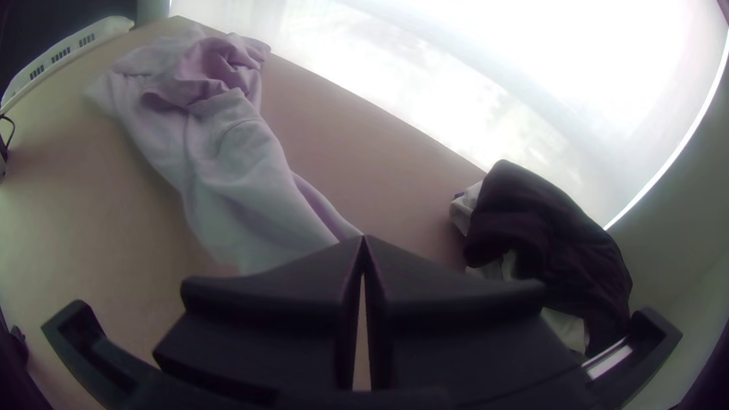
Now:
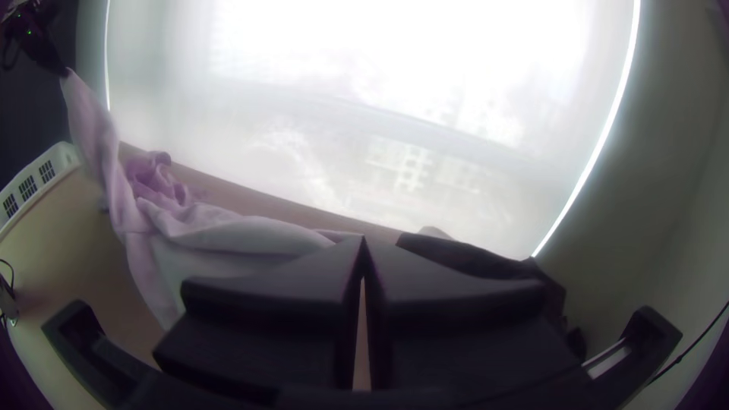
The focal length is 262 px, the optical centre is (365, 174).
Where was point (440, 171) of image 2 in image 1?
[526, 124]
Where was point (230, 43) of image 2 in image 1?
out of view
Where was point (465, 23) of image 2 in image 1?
out of view
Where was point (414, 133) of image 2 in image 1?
[512, 74]
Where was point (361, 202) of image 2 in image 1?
[433, 131]
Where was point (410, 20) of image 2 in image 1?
out of view
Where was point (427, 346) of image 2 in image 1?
on the gripper
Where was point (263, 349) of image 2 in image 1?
on the gripper
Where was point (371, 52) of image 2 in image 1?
out of view
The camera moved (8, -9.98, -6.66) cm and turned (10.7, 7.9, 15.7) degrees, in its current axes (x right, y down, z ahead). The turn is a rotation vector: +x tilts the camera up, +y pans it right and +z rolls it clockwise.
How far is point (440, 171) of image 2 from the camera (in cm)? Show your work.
Match in image 1: (526, 124)
Lens distortion: too large to triangulate
Depth by eye ≈ 67.5 cm
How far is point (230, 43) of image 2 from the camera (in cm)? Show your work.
Match in image 1: out of view, so can't triangulate
Depth by eye ≈ 59.1 cm
